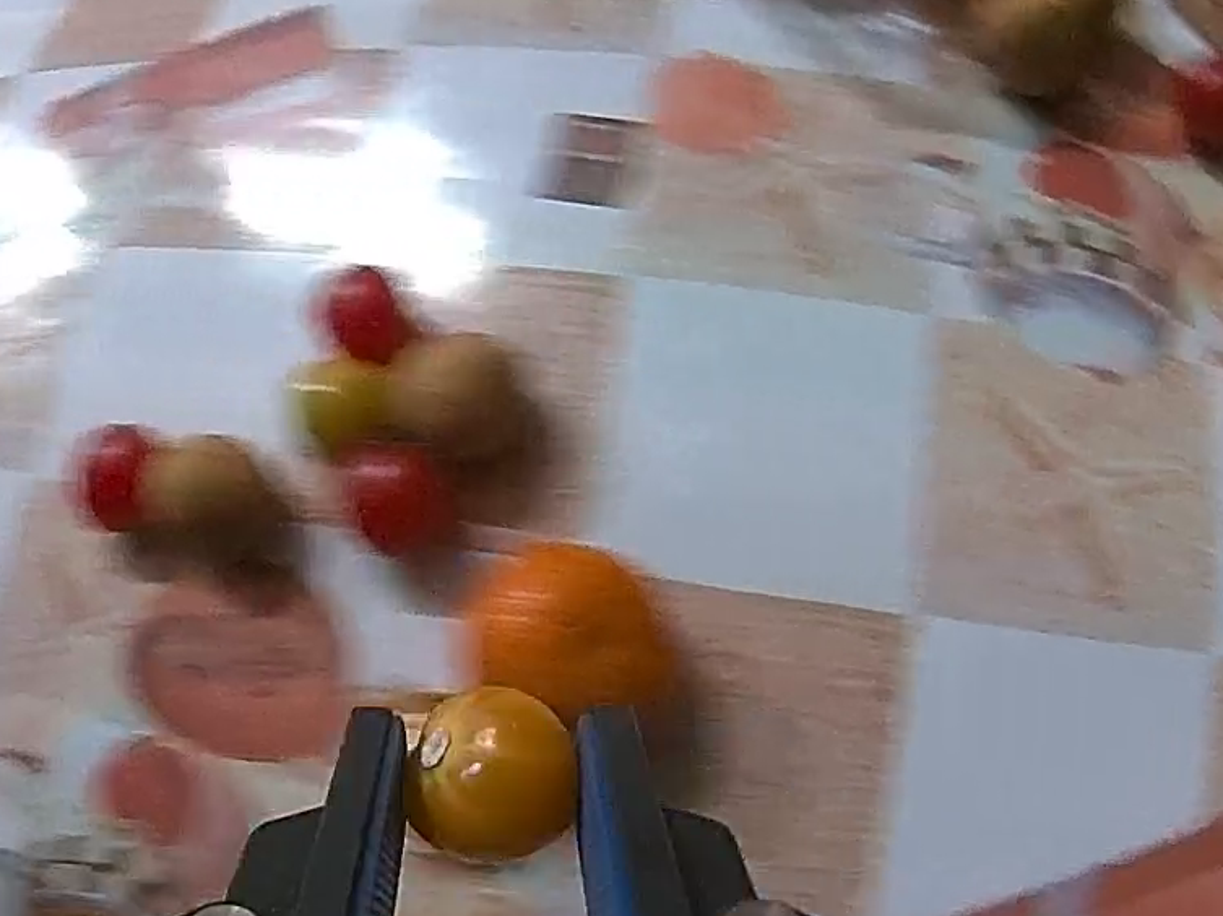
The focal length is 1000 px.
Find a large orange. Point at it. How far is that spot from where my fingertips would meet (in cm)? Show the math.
Where the fingertips would meet: pixel (492, 763), depth ≈ 12.9 cm
Large orange: pixel (567, 624), depth ≈ 15.8 cm
Ahead = object depth - fingertip depth = 15.8 - 12.9 = 2.9 cm
Right of the fingertips ≈ 1.2 cm
Down from the fingertips ≈ -1.5 cm
Straight-line distance = sqrt(ahead^2 + right^2 + down^2) = sqrt(2.9^2 + 1.2^2 + (-1.5)^2) = 3.5 cm
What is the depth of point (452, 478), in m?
0.204
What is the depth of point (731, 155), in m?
0.215
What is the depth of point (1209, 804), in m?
0.149
